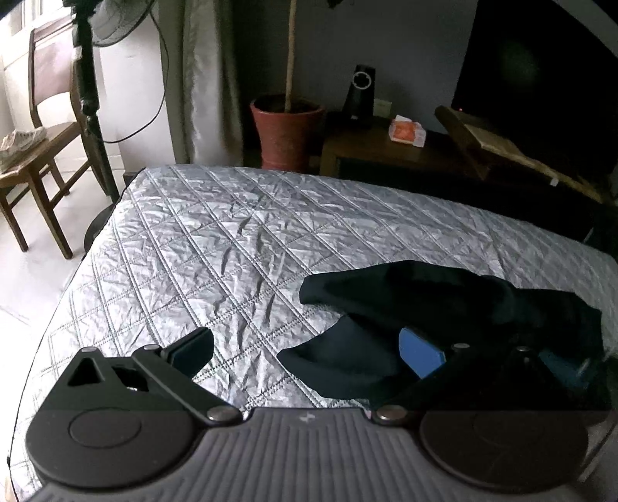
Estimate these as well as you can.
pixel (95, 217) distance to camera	0.945 metres
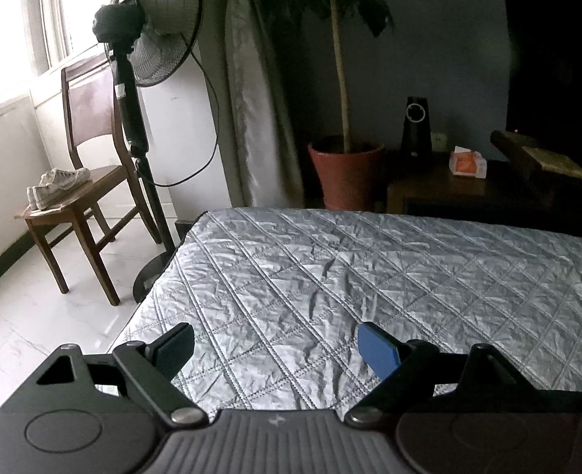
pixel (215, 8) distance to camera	0.665 metres
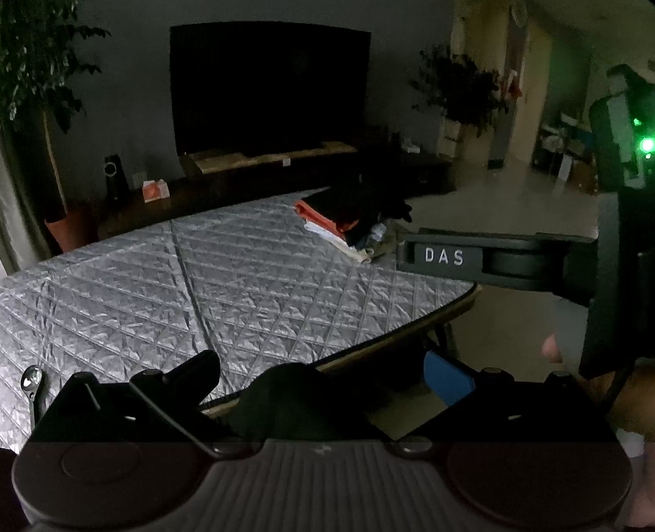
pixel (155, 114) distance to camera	1.120 metres
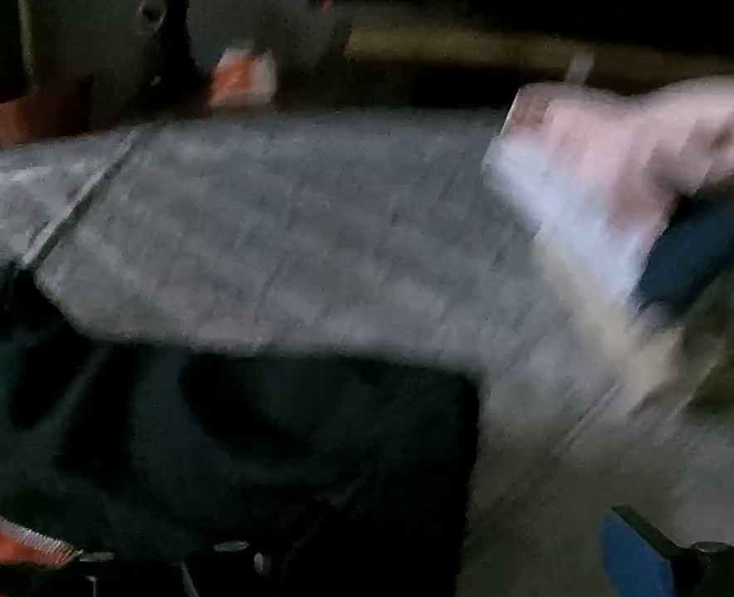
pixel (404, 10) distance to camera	1.129 metres
